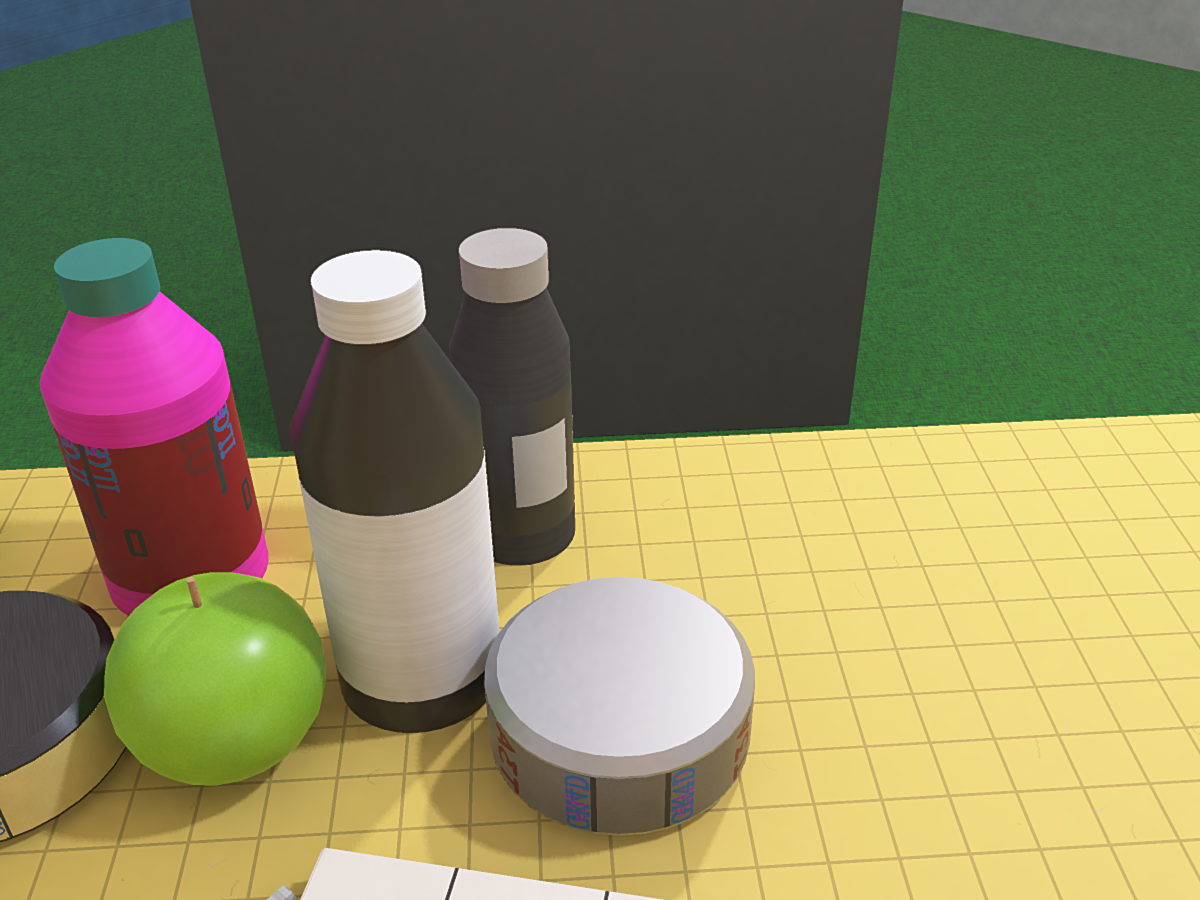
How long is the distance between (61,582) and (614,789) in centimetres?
24.3

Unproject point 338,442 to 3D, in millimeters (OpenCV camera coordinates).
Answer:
(-73, -2, 345)

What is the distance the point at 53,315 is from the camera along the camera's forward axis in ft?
7.280

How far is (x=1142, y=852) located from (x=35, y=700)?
0.336 metres

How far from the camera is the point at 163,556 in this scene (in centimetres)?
43.2

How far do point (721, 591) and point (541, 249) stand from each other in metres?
0.144

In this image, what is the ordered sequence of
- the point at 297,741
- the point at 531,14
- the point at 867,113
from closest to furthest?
the point at 297,741 → the point at 531,14 → the point at 867,113

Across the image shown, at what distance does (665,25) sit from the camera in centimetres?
152.7

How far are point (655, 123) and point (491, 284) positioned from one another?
1.250 m

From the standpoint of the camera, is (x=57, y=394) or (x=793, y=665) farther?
(x=793, y=665)

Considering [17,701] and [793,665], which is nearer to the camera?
[17,701]

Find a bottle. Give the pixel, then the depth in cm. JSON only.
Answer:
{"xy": [395, 500], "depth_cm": 35.1}

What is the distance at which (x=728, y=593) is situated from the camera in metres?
0.461

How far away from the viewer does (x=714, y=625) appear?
397 millimetres

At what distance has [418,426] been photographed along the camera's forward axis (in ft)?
1.134

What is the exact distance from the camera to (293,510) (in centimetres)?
50.4

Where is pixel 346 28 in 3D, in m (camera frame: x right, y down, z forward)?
(-0.310, -0.515, 1.505)

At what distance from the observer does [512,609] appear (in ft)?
1.493
